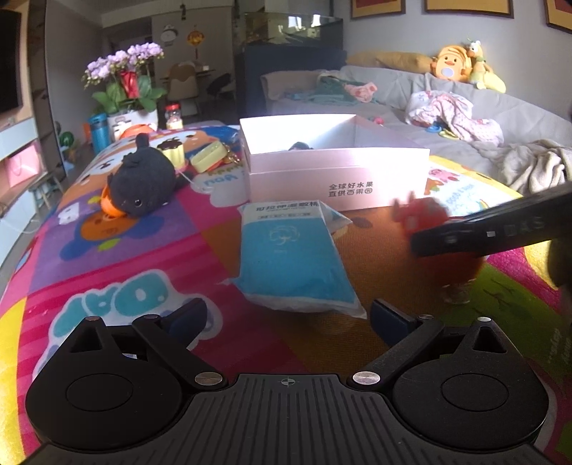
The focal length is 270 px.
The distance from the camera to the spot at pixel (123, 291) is 18.1 centimeters.
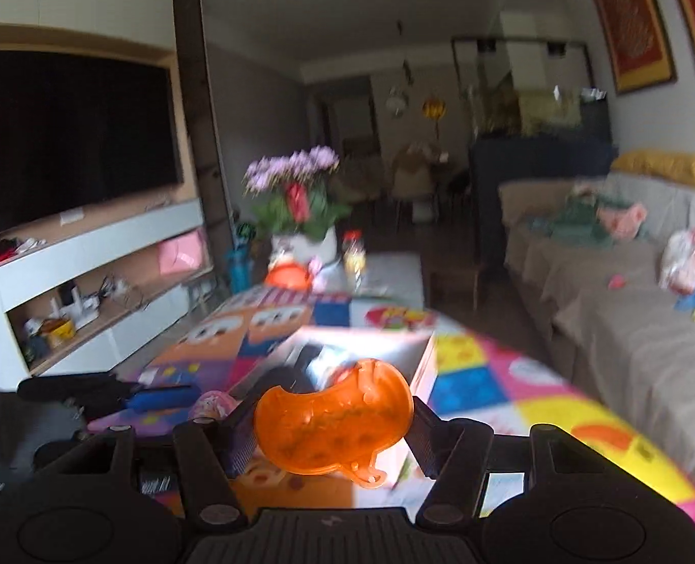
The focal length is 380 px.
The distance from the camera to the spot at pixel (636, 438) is 31.5 centimeters.
